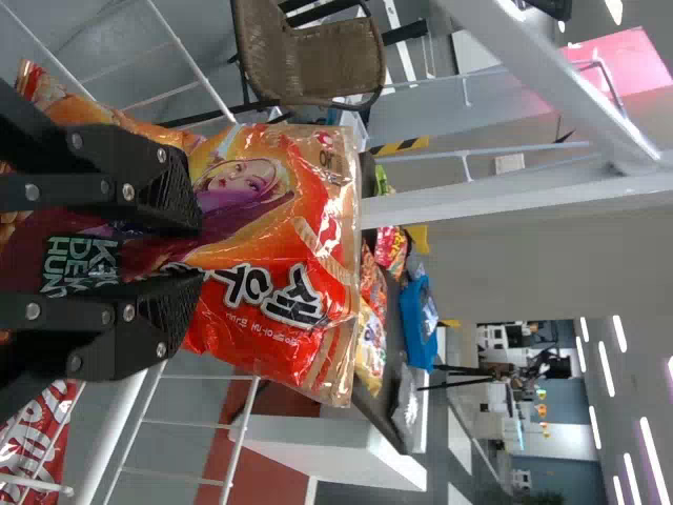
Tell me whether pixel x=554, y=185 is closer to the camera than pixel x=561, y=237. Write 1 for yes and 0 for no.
1
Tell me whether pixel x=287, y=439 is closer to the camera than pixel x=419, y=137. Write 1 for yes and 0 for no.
1
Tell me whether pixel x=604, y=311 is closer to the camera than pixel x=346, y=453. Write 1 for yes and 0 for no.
0
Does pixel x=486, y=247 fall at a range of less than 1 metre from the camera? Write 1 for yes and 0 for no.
0
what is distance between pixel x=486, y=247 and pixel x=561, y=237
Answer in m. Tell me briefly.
Straight line: 0.3 metres.
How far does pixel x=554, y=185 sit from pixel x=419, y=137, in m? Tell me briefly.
~2.1 metres
